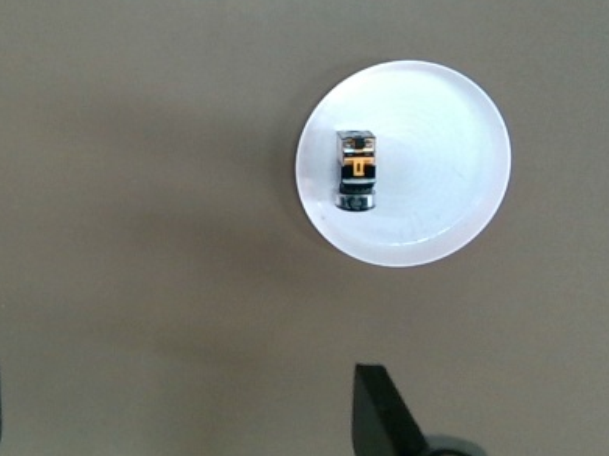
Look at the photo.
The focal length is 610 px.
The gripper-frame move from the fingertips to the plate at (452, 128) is 21.5 cm right, 4.5 cm up and 36.6 cm forward.
